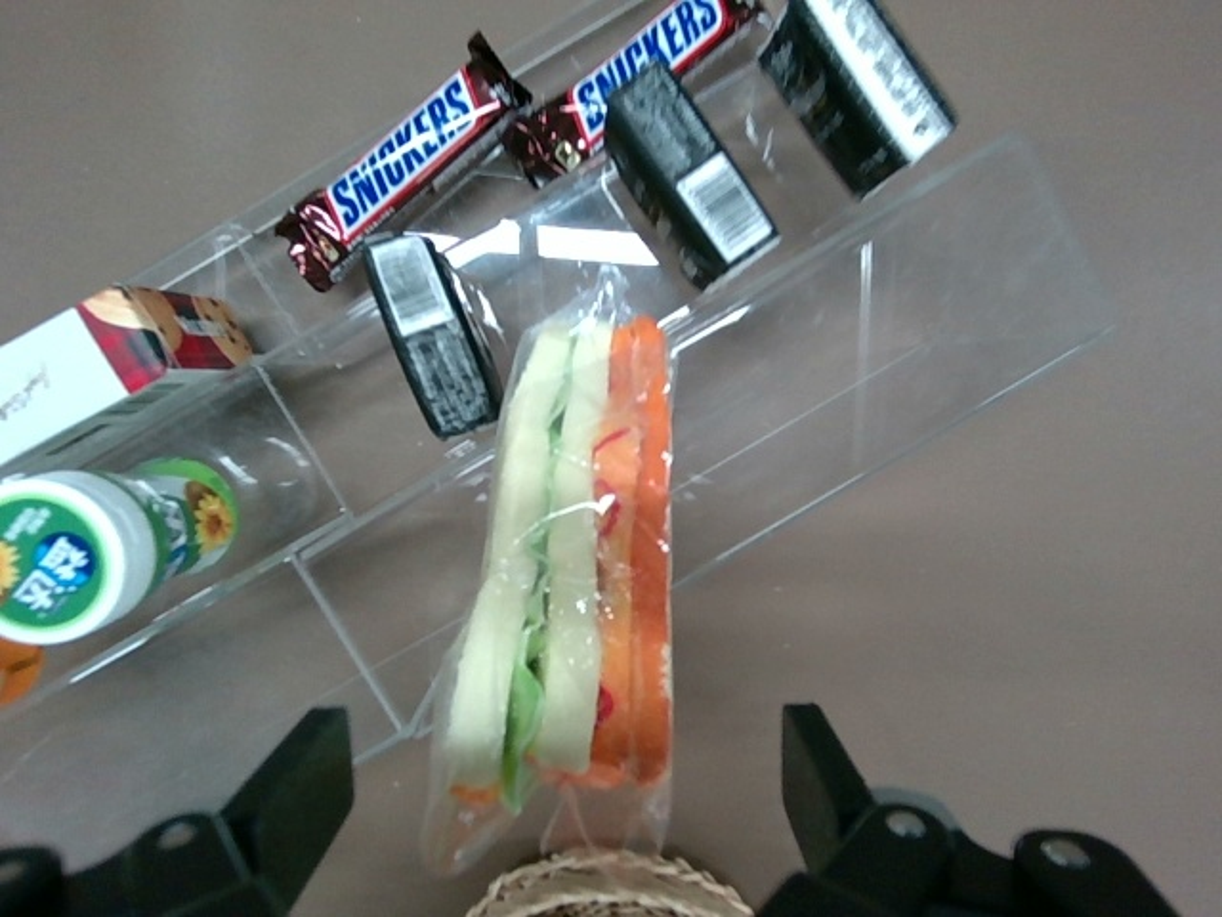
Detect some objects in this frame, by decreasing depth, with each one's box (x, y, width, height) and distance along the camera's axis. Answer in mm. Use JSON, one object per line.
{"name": "clear plastic tray", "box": [0, 4, 1109, 863], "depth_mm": 398}
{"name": "Snickers chocolate bar", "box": [504, 0, 256, 185], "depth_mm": 345}
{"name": "Snickers chocolate bar", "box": [275, 34, 254, 258], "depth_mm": 338}
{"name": "orange object", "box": [0, 640, 44, 65], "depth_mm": 304}
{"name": "Snickers chocolate bar", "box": [363, 235, 139, 204], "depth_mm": 256}
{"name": "Snickers chocolate bar", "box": [605, 63, 172, 225], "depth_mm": 251}
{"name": "Snickers chocolate bar", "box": [760, 0, 197, 197], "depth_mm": 250}
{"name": "white green plastic bottle", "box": [0, 458, 241, 188], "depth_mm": 231}
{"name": "orange object", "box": [632, 319, 40, 466], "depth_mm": 197}
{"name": "wrapped sandwich", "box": [426, 300, 246, 571], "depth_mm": 165}

